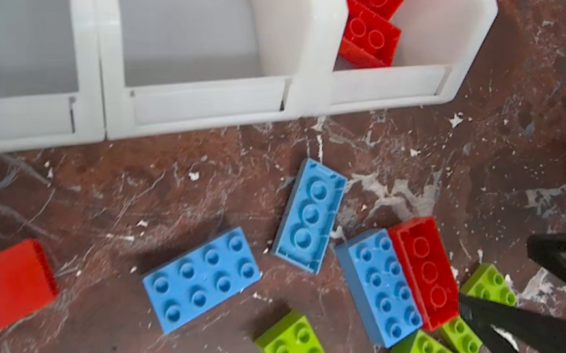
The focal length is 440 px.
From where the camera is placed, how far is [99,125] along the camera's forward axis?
220mm

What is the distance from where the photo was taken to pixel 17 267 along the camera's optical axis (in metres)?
0.203

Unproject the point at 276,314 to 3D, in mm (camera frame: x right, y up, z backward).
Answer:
(-6, -82, -287)

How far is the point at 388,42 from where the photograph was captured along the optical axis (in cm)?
32.4

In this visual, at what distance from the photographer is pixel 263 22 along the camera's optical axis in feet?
0.943

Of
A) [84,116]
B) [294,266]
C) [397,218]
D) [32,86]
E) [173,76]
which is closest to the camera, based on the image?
[84,116]

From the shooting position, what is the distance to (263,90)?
0.834 feet

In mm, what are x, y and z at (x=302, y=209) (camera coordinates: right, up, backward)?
(11, -20, -290)

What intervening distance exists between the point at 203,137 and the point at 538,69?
313 millimetres

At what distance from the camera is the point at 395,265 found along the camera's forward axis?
0.303 m

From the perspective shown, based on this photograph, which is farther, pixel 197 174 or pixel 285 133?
pixel 285 133

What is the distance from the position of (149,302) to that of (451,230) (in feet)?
0.749

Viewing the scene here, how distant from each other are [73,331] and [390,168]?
0.774ft

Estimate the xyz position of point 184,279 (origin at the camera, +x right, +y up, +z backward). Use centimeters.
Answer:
(-5.6, -5.4, -24.3)

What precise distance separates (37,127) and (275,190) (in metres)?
0.152

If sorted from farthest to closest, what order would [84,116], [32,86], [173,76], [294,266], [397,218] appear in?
[397,218] → [294,266] → [173,76] → [32,86] → [84,116]

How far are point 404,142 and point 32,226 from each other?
262 mm

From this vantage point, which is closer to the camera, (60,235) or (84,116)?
(84,116)

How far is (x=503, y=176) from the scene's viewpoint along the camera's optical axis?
379 millimetres

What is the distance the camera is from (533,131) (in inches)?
15.74

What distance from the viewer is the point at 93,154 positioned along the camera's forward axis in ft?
0.826

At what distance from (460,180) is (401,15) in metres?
0.128

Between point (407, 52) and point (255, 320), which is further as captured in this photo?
point (407, 52)
